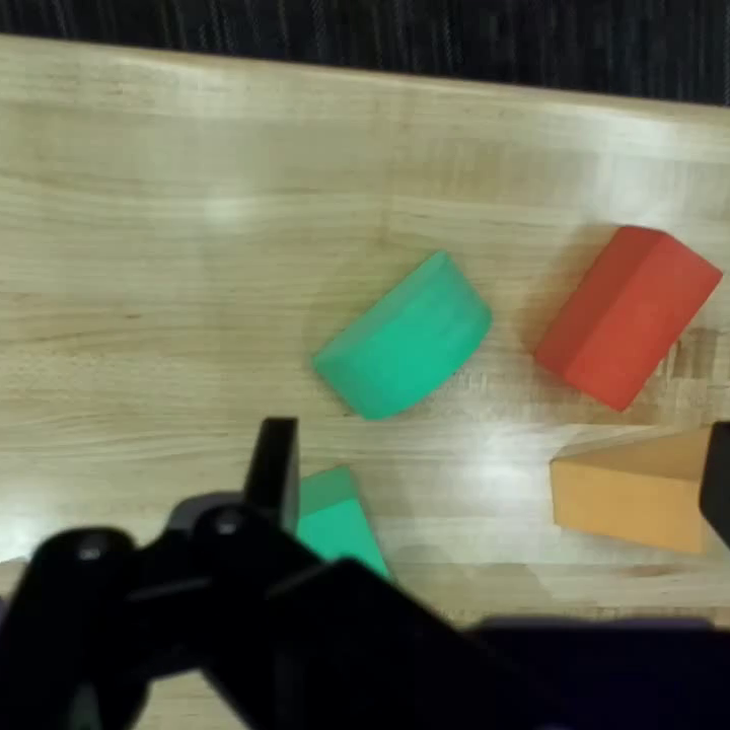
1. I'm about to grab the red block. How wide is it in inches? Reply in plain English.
Looks like 2.0 in.
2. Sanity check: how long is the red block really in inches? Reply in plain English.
Looks like 3.0 in.
